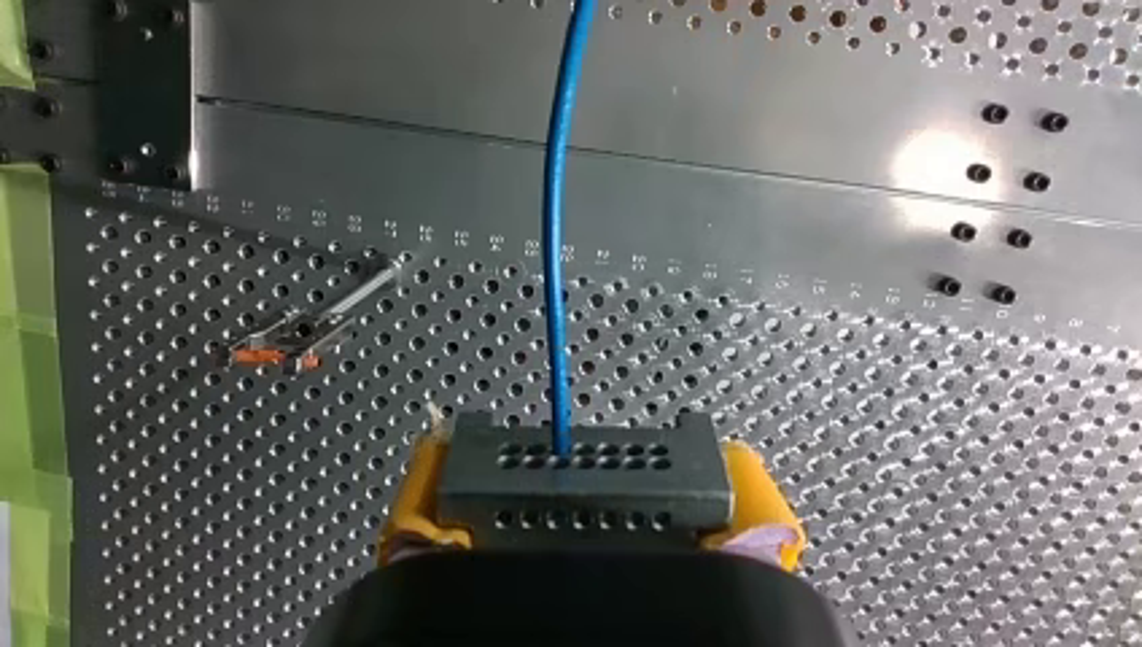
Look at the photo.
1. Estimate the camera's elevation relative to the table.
about 17.4 inches
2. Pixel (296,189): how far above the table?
about 0.0 inches
